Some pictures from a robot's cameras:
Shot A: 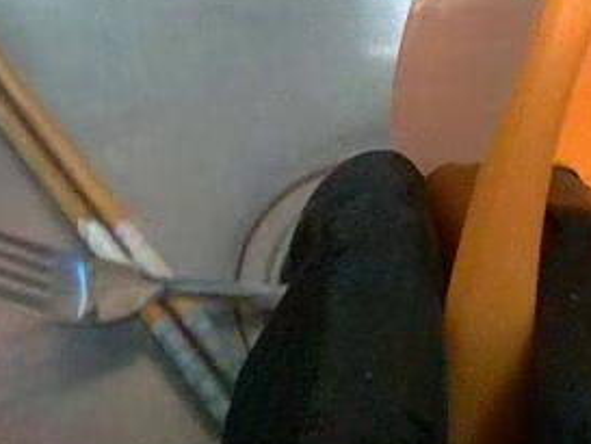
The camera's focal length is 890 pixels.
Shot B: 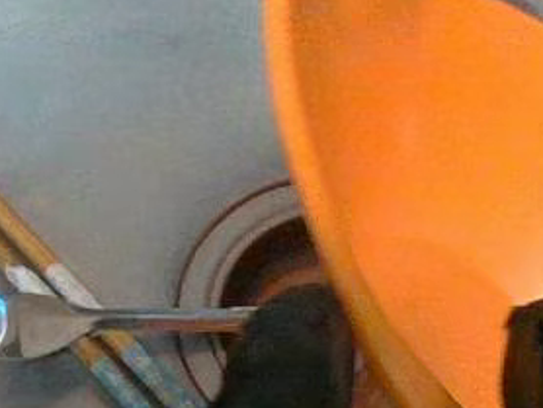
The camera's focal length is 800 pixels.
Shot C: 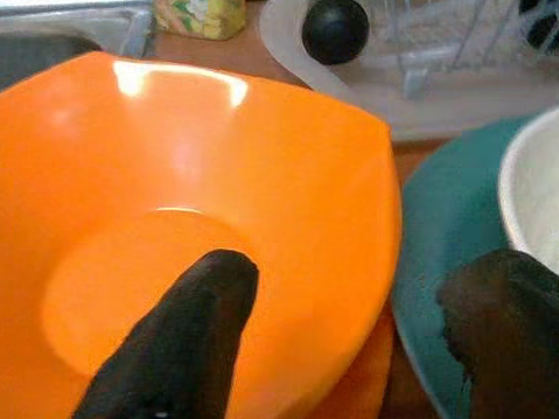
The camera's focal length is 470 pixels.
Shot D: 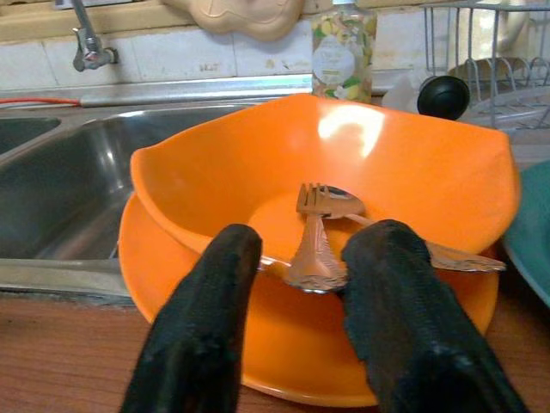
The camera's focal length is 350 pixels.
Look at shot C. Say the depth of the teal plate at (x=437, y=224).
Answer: 7.9 inches
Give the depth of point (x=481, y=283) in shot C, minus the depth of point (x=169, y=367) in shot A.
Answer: -6.5 inches
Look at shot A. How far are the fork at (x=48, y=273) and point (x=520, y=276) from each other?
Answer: 8.4 inches
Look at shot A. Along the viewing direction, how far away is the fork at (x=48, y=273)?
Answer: 10.2 inches
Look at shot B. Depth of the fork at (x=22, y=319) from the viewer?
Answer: 8.7 inches
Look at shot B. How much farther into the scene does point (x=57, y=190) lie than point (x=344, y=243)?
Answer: 6.2 inches
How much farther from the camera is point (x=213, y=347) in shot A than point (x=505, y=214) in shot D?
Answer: 4.6 inches
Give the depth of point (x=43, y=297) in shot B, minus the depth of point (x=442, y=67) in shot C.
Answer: -3.4 inches
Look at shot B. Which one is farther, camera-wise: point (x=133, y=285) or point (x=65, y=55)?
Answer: Point (x=65, y=55)
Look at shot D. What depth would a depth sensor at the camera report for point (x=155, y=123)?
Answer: 22.6 inches
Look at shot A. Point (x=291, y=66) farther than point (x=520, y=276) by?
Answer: 9.9 inches
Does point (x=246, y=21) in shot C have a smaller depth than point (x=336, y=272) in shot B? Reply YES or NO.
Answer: NO
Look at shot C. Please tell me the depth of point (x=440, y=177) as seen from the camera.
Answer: 8.7 inches
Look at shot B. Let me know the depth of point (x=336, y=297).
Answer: 3.8 inches
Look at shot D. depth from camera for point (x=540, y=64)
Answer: 19.4 inches
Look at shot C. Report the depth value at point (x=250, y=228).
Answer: 8.8 inches
